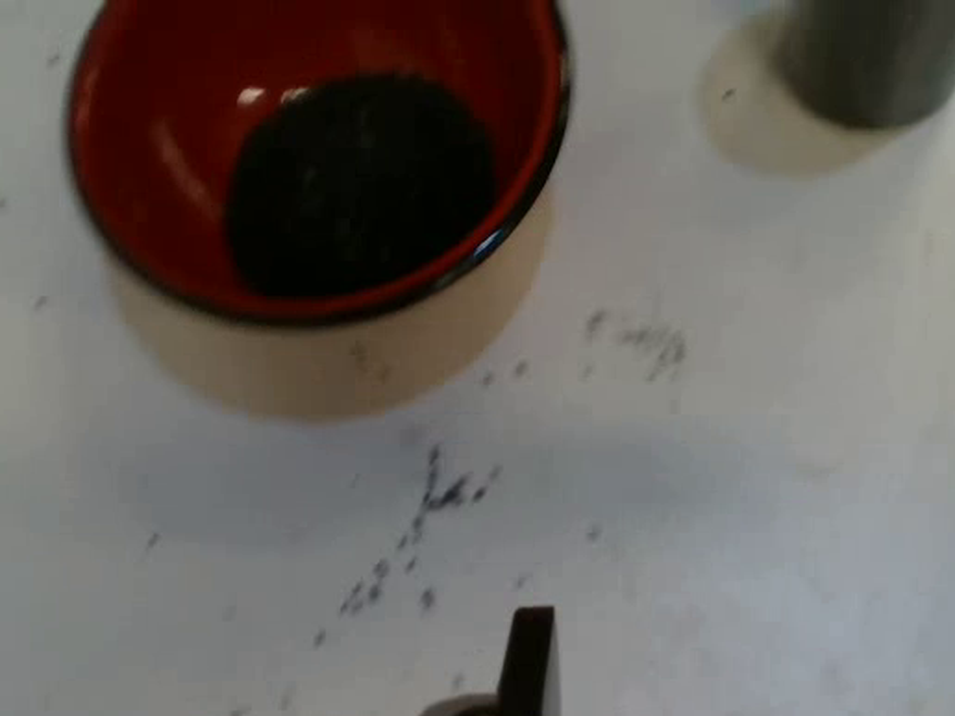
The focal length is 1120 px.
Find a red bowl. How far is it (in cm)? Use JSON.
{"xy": [313, 160], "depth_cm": 39.5}
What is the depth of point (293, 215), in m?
0.389
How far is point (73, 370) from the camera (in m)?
0.383
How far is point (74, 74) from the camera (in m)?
0.348
